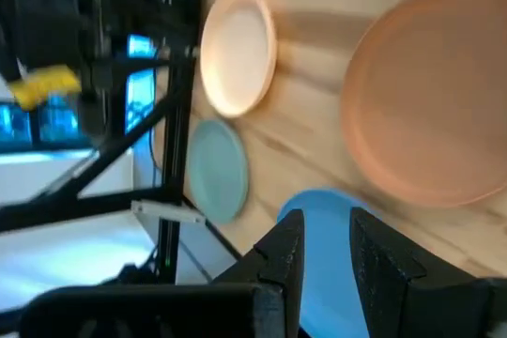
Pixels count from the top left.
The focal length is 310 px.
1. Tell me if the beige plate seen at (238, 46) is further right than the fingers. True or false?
false
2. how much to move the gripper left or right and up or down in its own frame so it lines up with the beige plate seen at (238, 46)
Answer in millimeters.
105 mm left; 68 mm up.
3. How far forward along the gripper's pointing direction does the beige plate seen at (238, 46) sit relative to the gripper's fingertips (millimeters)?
Approx. 422 mm.
